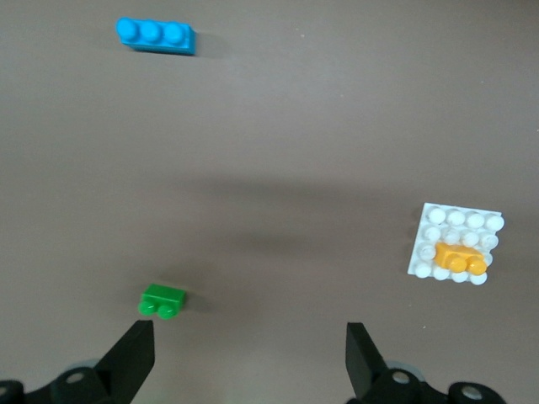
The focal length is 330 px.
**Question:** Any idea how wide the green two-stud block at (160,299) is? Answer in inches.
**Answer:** About 2.7 in

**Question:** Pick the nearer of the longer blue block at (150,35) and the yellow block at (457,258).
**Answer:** The longer blue block

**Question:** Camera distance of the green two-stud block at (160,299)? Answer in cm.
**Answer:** About 54.4 cm

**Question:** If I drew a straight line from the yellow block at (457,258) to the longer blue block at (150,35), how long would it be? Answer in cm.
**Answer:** About 54.7 cm

